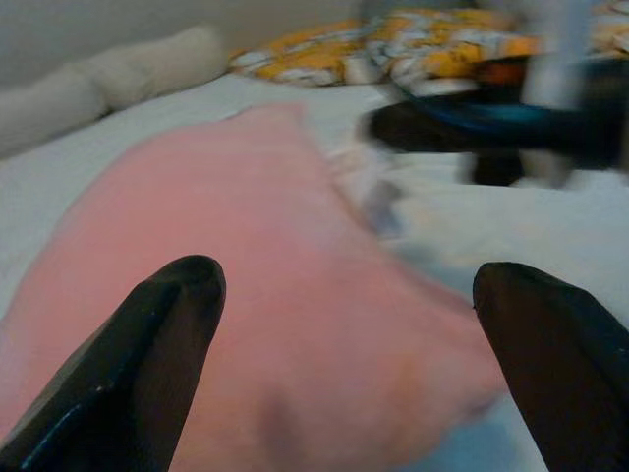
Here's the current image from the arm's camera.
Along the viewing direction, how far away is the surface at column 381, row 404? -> about 15.7 centimeters
